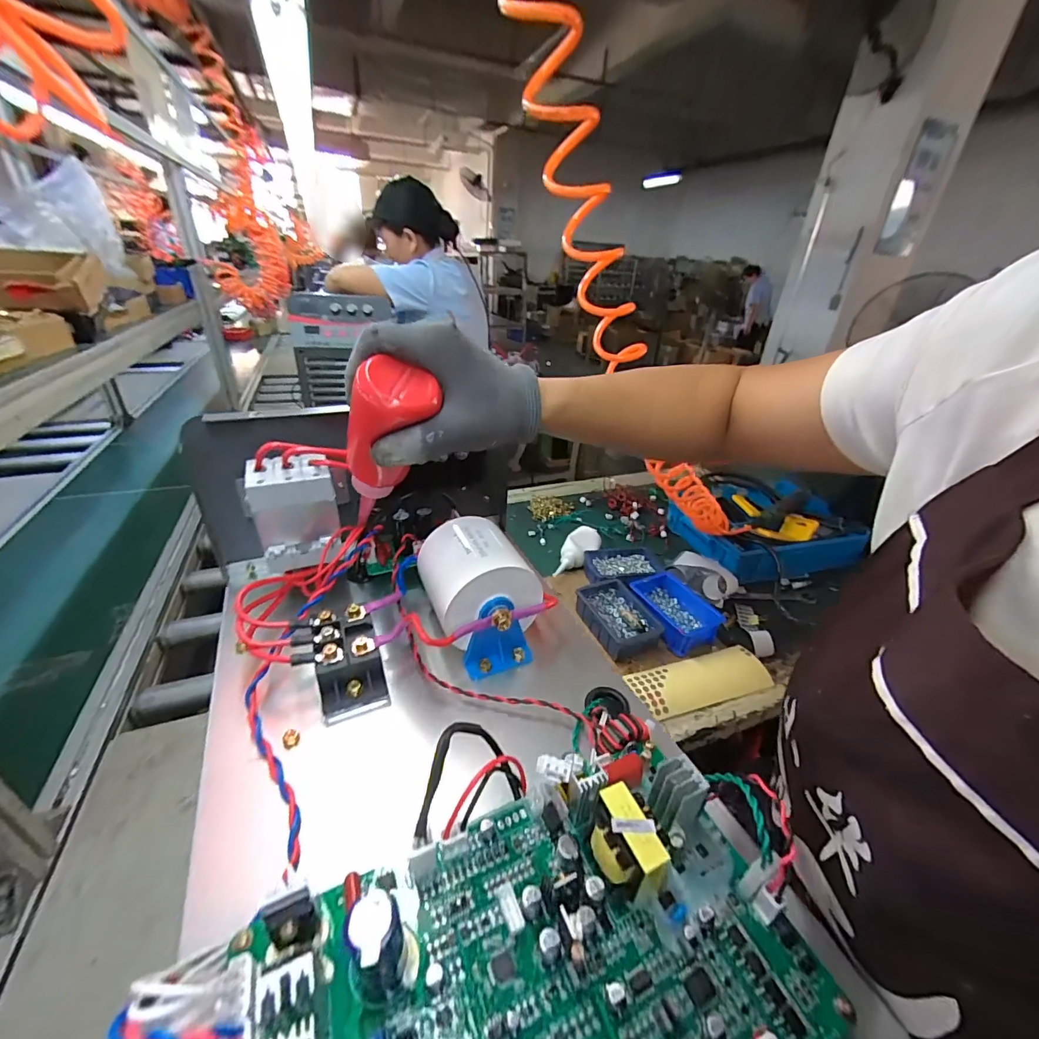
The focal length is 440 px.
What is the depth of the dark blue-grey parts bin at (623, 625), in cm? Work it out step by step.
Endpoints: (587, 584), (641, 654)
Real size ≈ 15.3 cm
Size in pixels = √((641 − 587)² + (654 − 584)²) = 88 px
Distance from the camera = focal length × real size / size in pixels = 440 × 15.3 / 88 = 76.5 cm
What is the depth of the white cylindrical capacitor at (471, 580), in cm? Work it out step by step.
Endpoints: (431, 607), (535, 572)
Real size ≈ 8.1 cm
Size in pixels = √((535 − 431)² + (607 − 572)²) = 110 px
Distance from the camera = focal length × real size / size in pixels = 440 × 8.1 / 110 = 32.4 cm
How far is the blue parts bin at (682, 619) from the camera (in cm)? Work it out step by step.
Endpoints: (658, 573), (703, 646)
Real size ≈ 15.3 cm
Size in pixels = √((703 − 658)² + (646 − 573)²) = 86 px
Distance from the camera = focal length × real size / size in pixels = 440 × 15.3 / 86 = 78.3 cm
